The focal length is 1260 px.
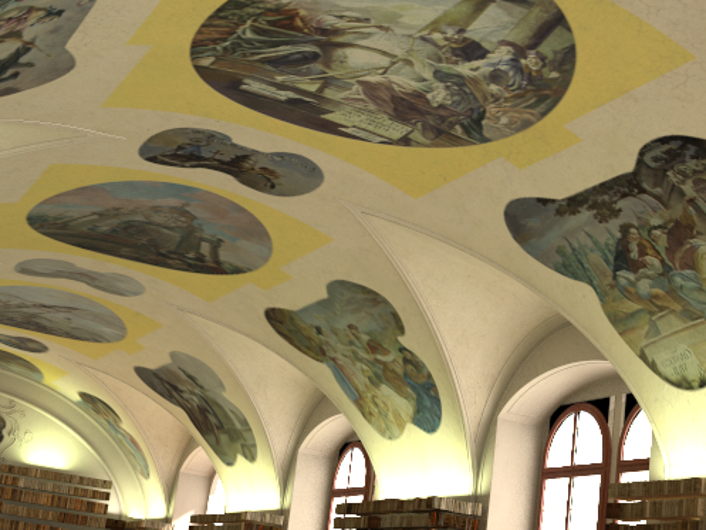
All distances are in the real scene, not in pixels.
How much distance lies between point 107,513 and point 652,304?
23.1 metres

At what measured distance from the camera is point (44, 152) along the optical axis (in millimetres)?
16342

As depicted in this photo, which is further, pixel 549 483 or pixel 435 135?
pixel 549 483

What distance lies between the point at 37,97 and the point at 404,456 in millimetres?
10440

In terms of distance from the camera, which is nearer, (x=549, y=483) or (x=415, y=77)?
(x=415, y=77)

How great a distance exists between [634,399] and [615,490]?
10.9 feet

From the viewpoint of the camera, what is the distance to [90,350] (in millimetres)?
29547

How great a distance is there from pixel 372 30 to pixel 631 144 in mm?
3014

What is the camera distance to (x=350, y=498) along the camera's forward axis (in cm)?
2613

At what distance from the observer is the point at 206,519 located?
28214 mm

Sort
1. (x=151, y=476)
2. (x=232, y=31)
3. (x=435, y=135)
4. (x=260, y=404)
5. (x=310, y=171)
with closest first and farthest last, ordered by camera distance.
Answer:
(x=232, y=31) < (x=435, y=135) < (x=310, y=171) < (x=260, y=404) < (x=151, y=476)

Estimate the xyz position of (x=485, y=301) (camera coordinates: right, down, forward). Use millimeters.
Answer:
(1982, 559, 18872)

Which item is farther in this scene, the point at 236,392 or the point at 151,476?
the point at 151,476

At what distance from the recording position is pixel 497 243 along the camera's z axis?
16452 millimetres

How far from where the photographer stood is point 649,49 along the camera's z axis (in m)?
11.9

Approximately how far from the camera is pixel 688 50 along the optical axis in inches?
463

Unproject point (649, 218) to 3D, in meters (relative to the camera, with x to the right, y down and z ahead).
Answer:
(3.35, -0.52, 14.25)

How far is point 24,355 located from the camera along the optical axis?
106ft

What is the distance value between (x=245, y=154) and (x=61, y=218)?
15.4 feet

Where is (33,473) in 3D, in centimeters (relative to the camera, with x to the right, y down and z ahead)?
(-849, 555, 3327)

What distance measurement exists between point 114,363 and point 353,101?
16.8 meters

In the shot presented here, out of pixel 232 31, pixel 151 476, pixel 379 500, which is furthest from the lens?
pixel 151 476

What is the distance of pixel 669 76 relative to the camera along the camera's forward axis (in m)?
12.2
